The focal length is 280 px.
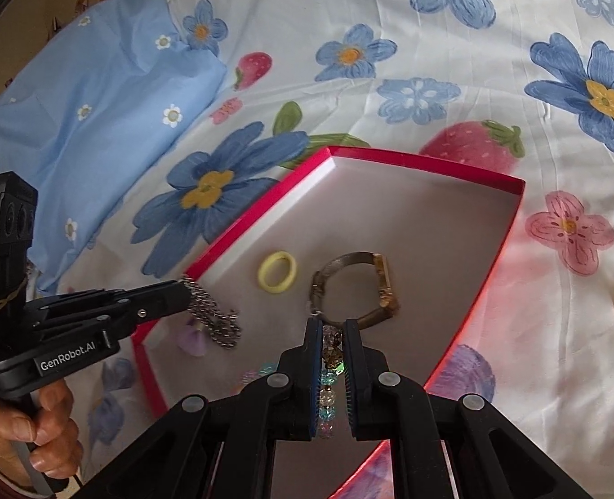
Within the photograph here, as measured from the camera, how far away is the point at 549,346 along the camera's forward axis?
0.344 ft

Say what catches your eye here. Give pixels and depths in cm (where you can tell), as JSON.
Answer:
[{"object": "silver chain", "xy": [215, 319]}, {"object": "red-rimmed box", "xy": [490, 259]}, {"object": "yellow ring", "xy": [277, 271]}, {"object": "beaded bracelet", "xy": [330, 372]}, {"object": "blue pillow", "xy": [98, 95]}, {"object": "gold wristwatch", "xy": [359, 287], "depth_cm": 18.6}]

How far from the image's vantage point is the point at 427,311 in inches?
6.03

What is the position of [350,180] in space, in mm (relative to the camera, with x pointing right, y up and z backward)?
(44, 70, -271)

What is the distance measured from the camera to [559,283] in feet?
0.404

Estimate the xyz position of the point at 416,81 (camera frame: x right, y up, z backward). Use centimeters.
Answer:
(14.4, 23.0, -30.4)

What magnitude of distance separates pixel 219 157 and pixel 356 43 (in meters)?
0.300

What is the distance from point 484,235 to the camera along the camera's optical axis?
0.166 metres

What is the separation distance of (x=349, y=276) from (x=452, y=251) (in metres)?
0.075

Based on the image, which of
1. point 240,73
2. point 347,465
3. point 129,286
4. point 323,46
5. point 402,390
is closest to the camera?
point 402,390

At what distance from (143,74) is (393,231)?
2.431 feet

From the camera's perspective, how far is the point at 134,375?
195 mm

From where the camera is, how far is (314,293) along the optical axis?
0.190 m

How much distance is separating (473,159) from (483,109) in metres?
0.101

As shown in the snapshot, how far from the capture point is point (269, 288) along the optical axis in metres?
0.217

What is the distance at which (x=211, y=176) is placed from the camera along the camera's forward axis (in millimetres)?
377

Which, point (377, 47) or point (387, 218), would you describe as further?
point (377, 47)

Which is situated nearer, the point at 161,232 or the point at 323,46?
the point at 161,232
